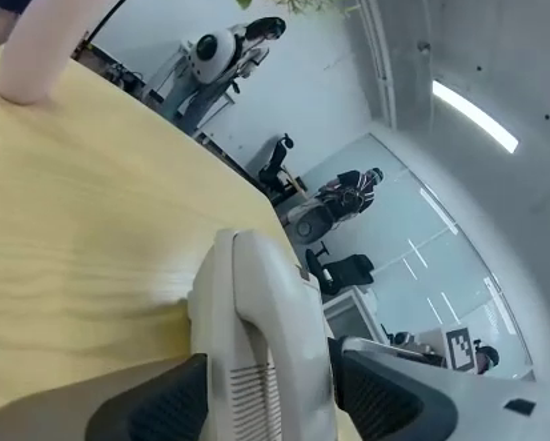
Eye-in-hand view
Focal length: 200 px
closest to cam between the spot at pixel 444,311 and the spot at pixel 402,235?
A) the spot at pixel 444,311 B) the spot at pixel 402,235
A
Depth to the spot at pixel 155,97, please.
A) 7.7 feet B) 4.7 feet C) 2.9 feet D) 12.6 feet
A
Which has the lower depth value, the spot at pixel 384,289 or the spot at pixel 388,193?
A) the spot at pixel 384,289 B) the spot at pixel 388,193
A
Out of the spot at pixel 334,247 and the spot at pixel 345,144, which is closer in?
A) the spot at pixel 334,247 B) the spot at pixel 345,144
A
